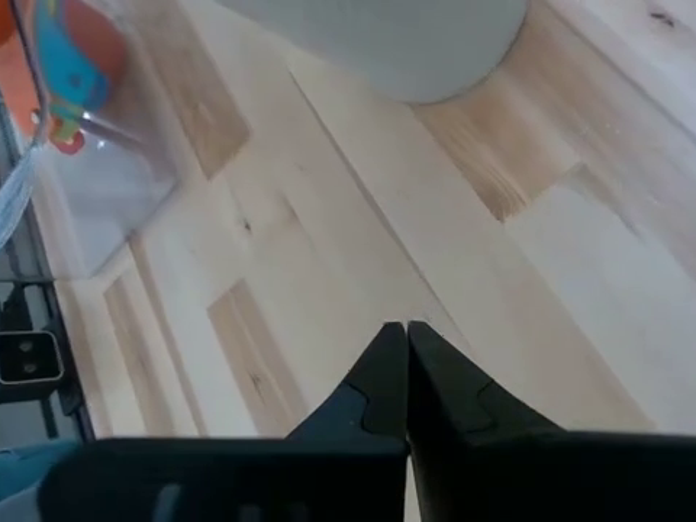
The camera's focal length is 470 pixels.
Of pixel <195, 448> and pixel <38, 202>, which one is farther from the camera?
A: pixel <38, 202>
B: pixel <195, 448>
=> A
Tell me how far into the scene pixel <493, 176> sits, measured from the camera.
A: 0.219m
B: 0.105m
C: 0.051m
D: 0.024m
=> A
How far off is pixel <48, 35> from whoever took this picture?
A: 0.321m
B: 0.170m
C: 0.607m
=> A
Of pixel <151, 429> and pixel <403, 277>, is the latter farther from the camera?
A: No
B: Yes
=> A
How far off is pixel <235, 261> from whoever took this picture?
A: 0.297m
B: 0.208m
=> A
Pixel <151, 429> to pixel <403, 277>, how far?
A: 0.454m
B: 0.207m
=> B
